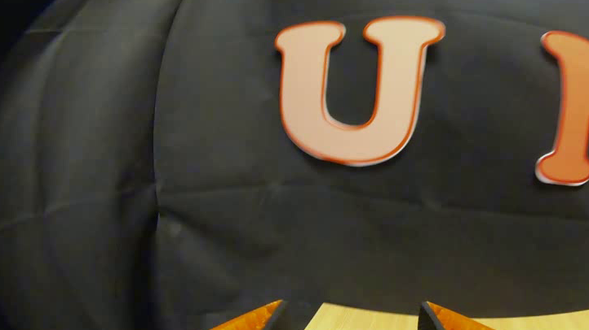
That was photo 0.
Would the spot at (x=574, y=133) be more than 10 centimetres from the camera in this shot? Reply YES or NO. YES
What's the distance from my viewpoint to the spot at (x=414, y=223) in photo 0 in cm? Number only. 42.0
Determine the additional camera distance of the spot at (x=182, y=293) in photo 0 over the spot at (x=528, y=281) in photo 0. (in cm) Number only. 30.0
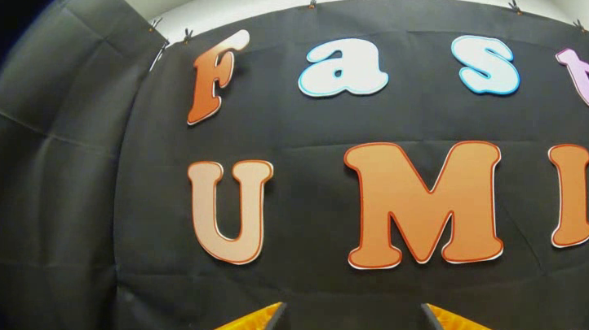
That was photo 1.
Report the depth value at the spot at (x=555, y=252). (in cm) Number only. 30.0
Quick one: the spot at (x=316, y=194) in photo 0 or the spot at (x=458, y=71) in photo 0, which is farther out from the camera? spot at (x=316, y=194) in photo 0
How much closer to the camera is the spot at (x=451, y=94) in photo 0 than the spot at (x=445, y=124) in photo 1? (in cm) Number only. 12.2
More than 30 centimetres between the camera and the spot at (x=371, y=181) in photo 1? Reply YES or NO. YES
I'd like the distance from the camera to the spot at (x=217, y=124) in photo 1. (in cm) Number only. 70.1
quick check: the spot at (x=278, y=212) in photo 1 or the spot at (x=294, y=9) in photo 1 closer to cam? spot at (x=278, y=212) in photo 1
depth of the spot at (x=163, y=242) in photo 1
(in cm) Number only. 67.3
